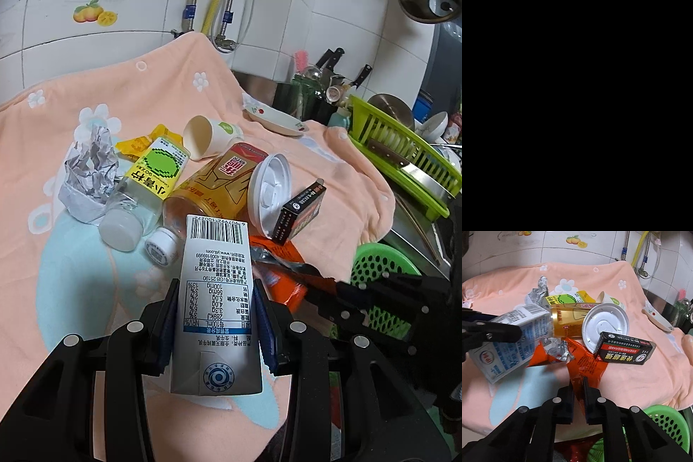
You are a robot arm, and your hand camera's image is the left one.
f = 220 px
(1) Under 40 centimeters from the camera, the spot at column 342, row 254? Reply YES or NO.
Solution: YES
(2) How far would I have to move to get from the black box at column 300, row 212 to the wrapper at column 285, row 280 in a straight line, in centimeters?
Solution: 8.4
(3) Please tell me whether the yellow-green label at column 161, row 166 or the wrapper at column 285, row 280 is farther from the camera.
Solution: yellow-green label
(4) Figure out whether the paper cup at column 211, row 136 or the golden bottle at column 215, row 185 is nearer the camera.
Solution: golden bottle
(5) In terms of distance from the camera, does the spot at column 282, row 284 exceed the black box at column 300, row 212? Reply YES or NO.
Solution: NO
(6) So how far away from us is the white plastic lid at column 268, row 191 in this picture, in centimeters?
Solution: 24.2
